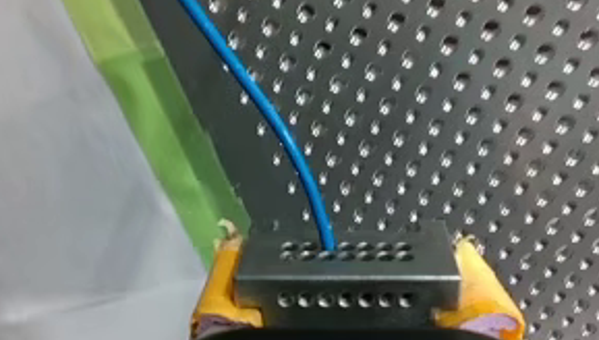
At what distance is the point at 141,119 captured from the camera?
358 mm

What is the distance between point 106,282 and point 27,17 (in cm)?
18.4

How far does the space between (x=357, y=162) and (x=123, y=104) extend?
0.442ft

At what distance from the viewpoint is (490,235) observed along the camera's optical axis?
351 millimetres

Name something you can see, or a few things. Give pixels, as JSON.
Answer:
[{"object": "connector", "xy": [347, 274]}]

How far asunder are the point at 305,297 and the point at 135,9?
0.254 meters

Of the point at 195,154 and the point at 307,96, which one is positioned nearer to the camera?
the point at 307,96

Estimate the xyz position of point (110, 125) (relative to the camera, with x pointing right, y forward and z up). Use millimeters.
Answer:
(-108, 367, 26)

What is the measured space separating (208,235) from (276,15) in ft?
0.485

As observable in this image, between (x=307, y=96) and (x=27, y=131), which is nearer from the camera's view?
(x=307, y=96)

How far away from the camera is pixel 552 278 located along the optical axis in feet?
1.174

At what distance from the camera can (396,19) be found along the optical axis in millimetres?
307

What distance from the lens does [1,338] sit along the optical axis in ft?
1.668

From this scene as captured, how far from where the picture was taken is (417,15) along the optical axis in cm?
29.9

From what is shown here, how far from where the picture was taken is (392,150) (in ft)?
1.106

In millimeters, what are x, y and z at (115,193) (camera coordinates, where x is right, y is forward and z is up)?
(-113, 393, -15)

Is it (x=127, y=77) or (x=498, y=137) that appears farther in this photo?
(x=127, y=77)

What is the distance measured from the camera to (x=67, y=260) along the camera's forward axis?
43.6cm
